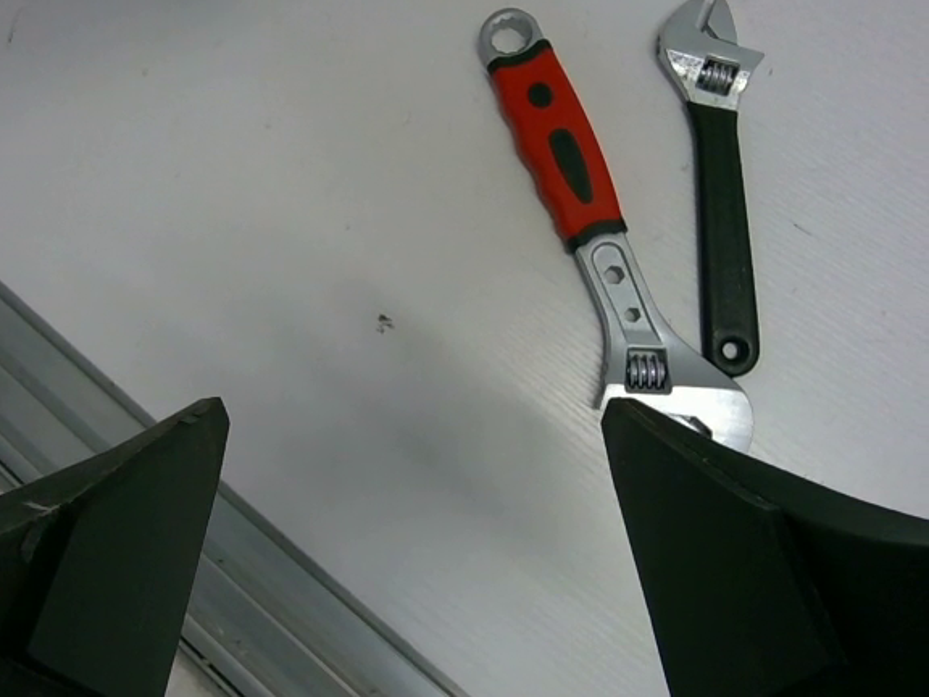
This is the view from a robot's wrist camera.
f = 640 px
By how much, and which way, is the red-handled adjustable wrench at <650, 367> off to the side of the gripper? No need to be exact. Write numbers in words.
Four inches to the right.

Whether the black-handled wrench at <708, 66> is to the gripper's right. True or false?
True.

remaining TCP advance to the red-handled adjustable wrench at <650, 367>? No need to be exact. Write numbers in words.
Four inches.

